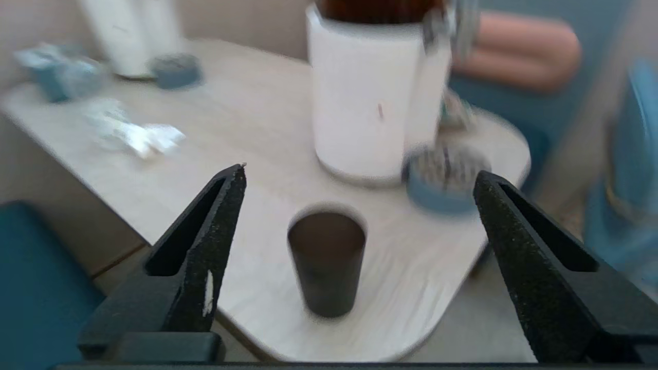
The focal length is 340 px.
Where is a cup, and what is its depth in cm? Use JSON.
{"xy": [327, 229], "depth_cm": 36.8}
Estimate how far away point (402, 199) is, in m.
0.577
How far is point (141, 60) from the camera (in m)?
0.956
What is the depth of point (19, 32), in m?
0.929
